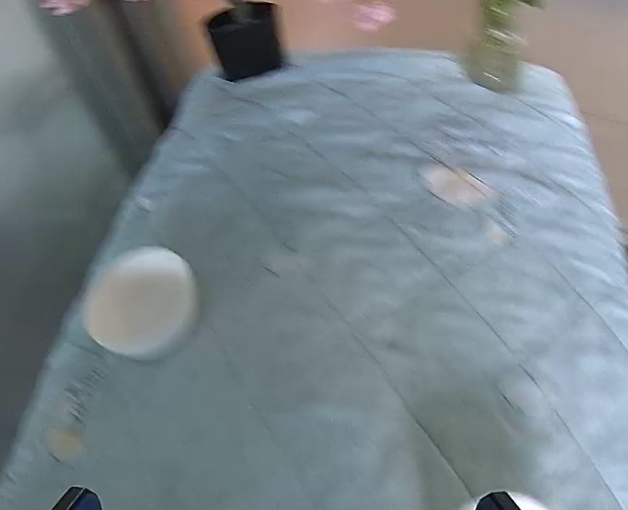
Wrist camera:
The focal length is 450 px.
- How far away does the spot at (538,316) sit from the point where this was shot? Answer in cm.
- ~33.5 cm
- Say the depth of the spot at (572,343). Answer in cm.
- ~31.6 cm
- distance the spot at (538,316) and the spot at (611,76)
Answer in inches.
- ~24.8 in
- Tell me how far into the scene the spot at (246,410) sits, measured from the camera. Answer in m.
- ~0.318 m
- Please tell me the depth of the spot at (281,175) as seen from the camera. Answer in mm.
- ~475 mm
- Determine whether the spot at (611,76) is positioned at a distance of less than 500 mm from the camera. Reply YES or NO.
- NO
